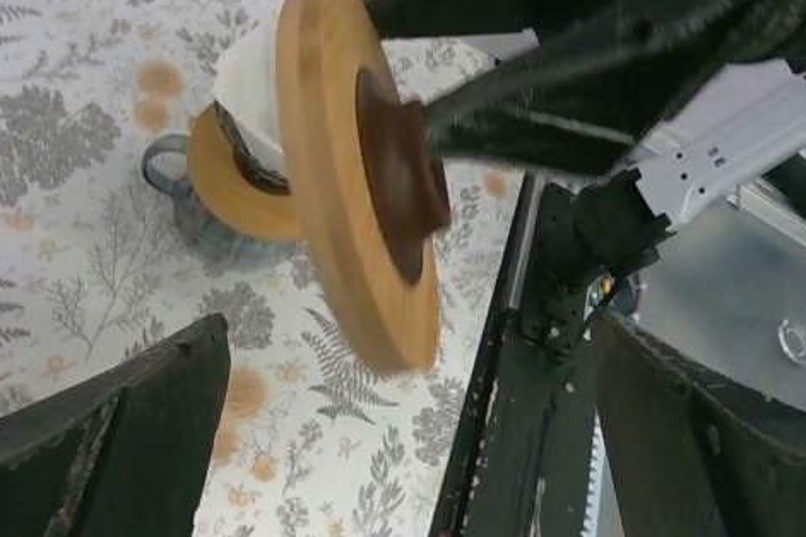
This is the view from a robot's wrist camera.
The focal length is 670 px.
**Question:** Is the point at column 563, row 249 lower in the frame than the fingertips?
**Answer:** No.

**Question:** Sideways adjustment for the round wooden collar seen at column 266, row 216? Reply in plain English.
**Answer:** 9.9 cm left or so.

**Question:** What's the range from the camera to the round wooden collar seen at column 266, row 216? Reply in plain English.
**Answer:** Somewhere near 45.9 cm.

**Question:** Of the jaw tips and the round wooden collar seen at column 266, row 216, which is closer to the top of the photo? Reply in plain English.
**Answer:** The round wooden collar seen at column 266, row 216 is closer to the top edge than the jaw tips.

